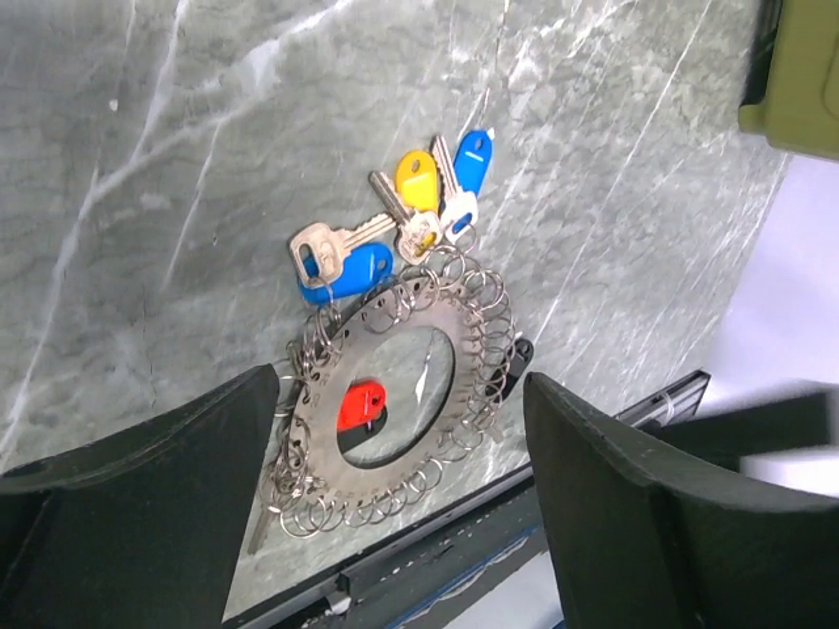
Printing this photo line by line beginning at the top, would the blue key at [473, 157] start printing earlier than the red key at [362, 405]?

Yes.

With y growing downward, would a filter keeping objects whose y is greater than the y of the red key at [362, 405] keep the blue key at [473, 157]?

No.

